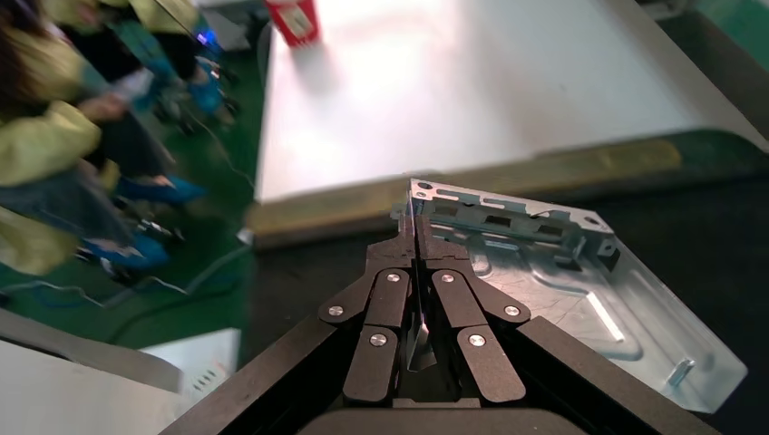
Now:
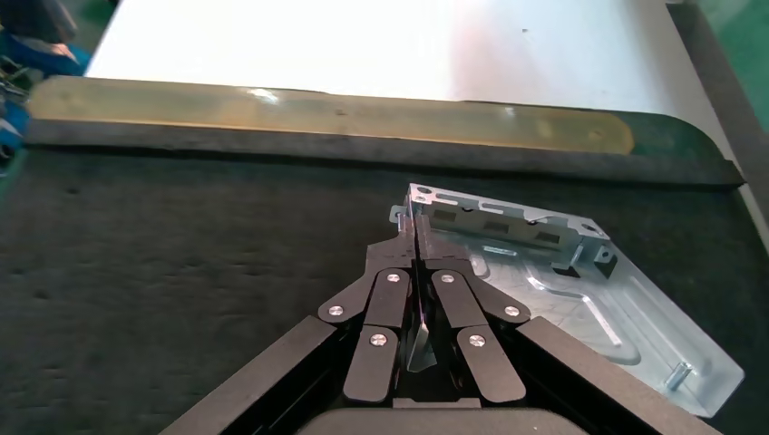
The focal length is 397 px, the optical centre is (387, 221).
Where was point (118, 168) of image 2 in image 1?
[318, 255]
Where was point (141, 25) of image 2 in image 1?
[286, 154]
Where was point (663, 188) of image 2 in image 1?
[715, 184]
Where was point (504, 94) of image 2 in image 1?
[566, 142]
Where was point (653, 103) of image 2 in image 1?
[688, 122]
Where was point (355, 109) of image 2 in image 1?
[465, 179]
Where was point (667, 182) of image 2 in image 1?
[718, 180]
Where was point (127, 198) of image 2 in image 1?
[332, 274]
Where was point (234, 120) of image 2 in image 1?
[384, 206]
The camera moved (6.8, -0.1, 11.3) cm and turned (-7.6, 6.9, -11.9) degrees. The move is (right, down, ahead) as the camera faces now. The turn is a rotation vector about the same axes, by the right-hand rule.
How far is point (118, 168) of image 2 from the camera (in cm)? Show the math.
Same point in image 1: (318, 255)
Lens distortion: small
Without the rotation = (318, 255) rotated by (7.6, -6.9, 11.9) degrees = (268, 182)
Parallax in x = 268 − 118 = 150 px
Pixels from centre = 268 − 387 = -119 px
Depth = (focal length × move right − pixels from centre × move ahead) ÷ parallax = (397 × 6.8 − (-119) × 11.3) ÷ 150 = (2699.6 − (-1344.7)) ÷ 150 = 4044.3 ÷ 150 = 27.0 cm
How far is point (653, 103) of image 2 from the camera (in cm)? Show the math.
Same point in image 1: (688, 122)
Lens distortion: small
Without the rotation = (688, 122) rotated by (7.6, -6.9, 11.9) degrees = (645, 132)
Parallax in y = 132 − 103 = 29 px
Pixels from centre = 132 − 221 = -89 px
Depth = (focal length × move down − pixels from centre × move ahead) ÷ parallax = (397 × (-0.1) − (-89) × 11.3) ÷ 29 = (-39.7 − (-1005.7)) ÷ 29 = 966 ÷ 29 = 33.3 cm
